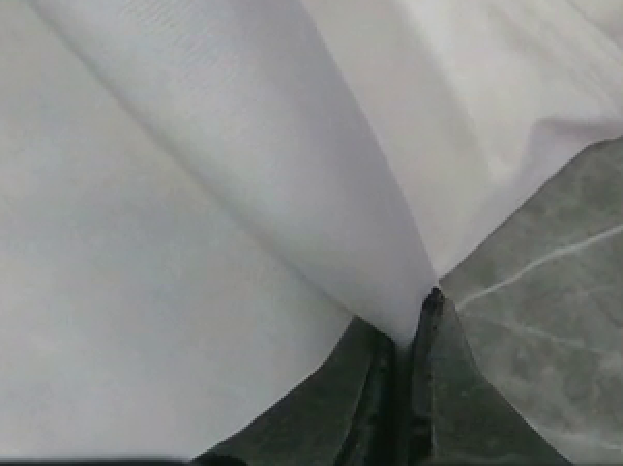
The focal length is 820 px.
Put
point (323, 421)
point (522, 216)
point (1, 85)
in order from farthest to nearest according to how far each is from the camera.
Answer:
point (522, 216) > point (1, 85) > point (323, 421)

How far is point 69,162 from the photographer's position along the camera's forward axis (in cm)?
18.6

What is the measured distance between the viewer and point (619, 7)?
0.200 metres

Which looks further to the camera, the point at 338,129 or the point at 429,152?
the point at 429,152

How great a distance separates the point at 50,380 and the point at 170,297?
0.031 meters

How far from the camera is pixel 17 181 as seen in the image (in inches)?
7.30

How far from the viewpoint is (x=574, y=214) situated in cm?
22.9

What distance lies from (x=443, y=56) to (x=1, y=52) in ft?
0.316

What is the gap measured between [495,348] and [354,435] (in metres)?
0.159

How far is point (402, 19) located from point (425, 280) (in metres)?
0.070

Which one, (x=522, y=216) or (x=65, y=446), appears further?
(x=522, y=216)

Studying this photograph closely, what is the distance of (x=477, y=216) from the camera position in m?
0.202

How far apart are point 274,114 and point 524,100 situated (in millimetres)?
83

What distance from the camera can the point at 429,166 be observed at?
0.641ft

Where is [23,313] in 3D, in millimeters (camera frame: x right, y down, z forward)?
(-62, 18, 189)

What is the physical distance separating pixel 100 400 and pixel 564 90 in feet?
0.429

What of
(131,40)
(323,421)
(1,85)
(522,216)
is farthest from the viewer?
(522,216)

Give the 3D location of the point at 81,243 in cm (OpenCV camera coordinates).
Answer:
(-5.0, 0.2, 18.9)

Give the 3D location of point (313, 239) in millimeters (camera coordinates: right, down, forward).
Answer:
(1, 1, 139)

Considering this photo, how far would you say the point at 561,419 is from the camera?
0.247 metres

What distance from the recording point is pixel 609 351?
0.798 ft

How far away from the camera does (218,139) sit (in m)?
0.134

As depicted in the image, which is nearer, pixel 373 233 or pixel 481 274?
pixel 373 233
